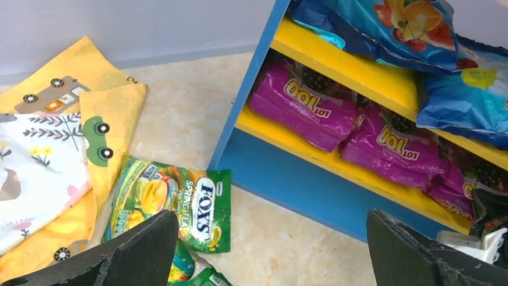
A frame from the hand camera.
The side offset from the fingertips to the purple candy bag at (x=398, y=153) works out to 17 centimetres to the right.
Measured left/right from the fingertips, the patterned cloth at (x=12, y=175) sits 32 centimetres to the left.
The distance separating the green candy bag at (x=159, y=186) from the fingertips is 36 centimetres.
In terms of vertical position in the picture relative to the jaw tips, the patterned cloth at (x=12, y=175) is further up.
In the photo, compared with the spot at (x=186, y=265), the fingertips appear higher.
